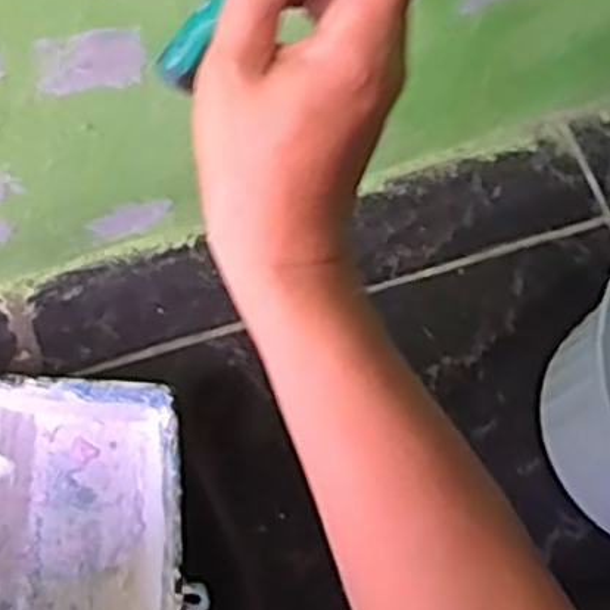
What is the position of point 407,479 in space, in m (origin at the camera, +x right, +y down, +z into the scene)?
(0.034, 0.060, 0.343)

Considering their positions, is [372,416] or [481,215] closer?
[372,416]

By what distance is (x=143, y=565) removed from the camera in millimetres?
704

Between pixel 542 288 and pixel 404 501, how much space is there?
49.0cm

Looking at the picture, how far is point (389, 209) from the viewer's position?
80.3 centimetres

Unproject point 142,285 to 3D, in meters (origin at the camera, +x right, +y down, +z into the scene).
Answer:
(-0.134, -0.017, 0.765)

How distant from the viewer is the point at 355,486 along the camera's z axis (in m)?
0.352

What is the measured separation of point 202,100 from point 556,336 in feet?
1.685

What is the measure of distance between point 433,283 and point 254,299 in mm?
453

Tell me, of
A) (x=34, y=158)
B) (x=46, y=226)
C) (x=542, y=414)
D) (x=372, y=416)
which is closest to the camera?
(x=372, y=416)

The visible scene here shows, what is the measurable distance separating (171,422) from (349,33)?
42.0cm

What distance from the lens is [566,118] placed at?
0.842 m

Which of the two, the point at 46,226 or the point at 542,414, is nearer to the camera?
the point at 46,226

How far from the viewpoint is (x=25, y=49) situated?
45.2 centimetres

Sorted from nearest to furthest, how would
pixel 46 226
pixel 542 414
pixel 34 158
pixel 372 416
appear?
1. pixel 372 416
2. pixel 34 158
3. pixel 46 226
4. pixel 542 414

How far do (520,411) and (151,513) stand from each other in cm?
29.1

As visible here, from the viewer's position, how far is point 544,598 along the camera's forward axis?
340 mm

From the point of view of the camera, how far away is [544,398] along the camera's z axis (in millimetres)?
762

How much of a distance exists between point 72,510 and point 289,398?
15.99 inches

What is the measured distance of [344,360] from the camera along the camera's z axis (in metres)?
0.343

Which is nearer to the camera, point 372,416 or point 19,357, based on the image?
point 372,416

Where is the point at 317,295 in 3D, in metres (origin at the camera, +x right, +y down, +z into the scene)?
(0.004, -0.004, 0.339)

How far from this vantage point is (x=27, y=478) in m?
0.697
